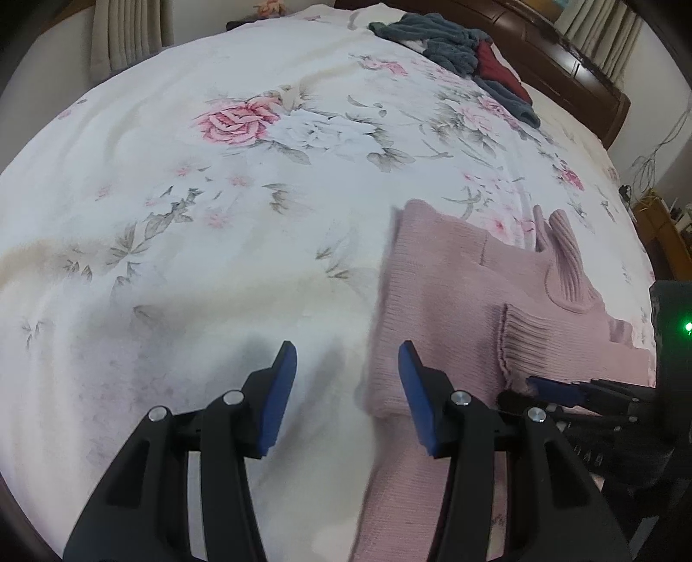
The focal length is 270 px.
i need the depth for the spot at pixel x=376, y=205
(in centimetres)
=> 21.0 centimetres
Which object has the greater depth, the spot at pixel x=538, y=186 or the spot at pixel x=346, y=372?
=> the spot at pixel x=538, y=186
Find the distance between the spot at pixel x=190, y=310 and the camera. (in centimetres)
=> 13.0 centimetres
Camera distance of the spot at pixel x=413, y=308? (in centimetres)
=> 16.9 centimetres
